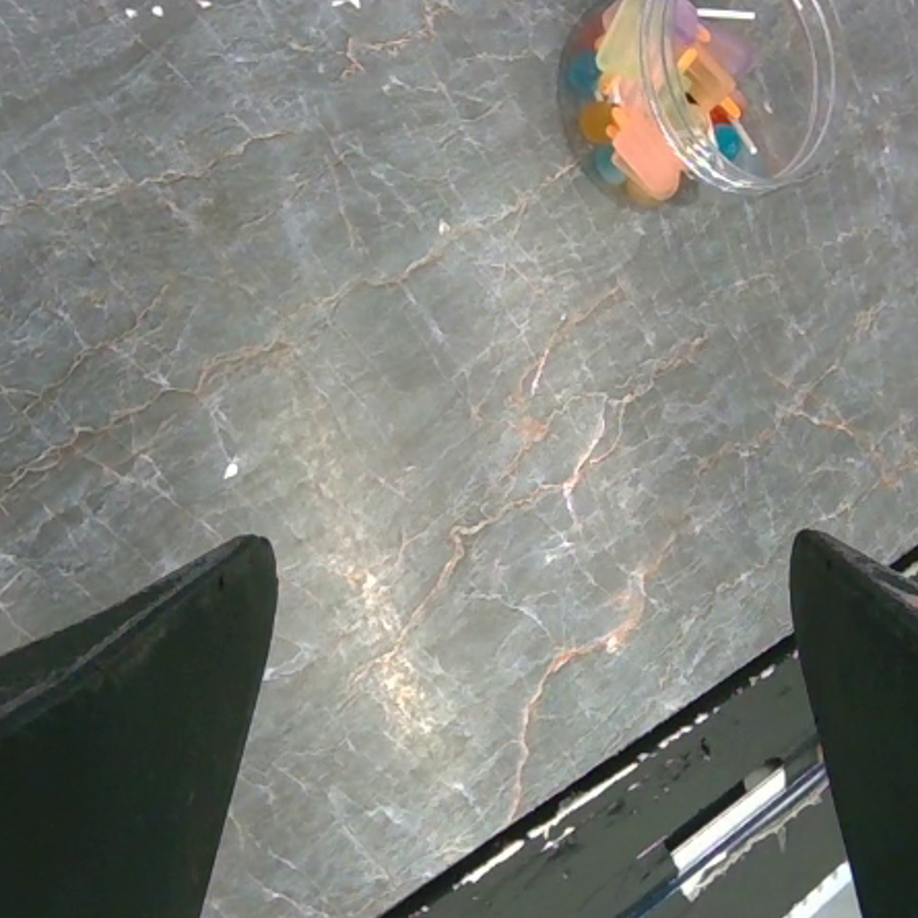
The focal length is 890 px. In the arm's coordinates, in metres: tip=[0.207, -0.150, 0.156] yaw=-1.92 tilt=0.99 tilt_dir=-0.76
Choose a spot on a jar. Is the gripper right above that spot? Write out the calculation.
Jar: at (644, 114)
Where the gripper would land: (283, 499)
Gap right in the image: about 0.123 m
Gap up in the image: about 0.134 m
Image right, in the arm's axes = (cos(yaw), sin(yaw)) = (cos(-1.92), sin(-1.92)) = (-0.342, -0.940)
Image up, in the arm's axes = (-sin(yaw), cos(yaw)) = (0.940, -0.342)
Move = gap right * image right + gap up * image up = 0.123 * (-0.342, -0.940) + 0.134 * (0.940, -0.342) = (0.084, -0.161) m
Goal = tip + move = (0.207, -0.150) + (0.084, -0.161) = (0.291, -0.311) m
Distance to move = sqrt(0.084^2 + (-0.161)^2) = 0.182 m
Lined up (within 0.02 m)? 0.182 >= 0.02, so no
